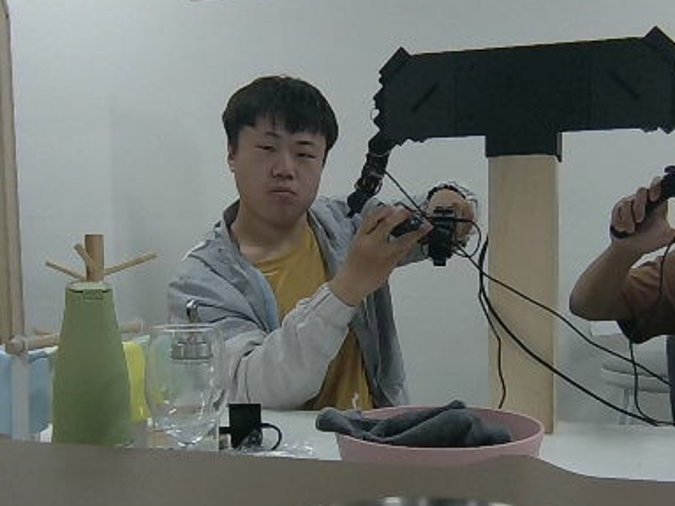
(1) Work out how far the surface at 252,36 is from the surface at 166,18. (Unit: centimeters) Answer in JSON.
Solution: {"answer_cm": 31.0}
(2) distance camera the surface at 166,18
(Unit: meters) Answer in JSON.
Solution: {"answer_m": 2.777}
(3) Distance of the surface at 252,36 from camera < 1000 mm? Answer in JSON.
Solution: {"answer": false}
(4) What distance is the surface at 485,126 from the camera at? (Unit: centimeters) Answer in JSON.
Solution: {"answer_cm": 117.8}
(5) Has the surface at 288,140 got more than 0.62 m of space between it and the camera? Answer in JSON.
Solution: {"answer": true}
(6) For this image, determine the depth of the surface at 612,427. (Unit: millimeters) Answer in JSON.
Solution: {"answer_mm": 1178}
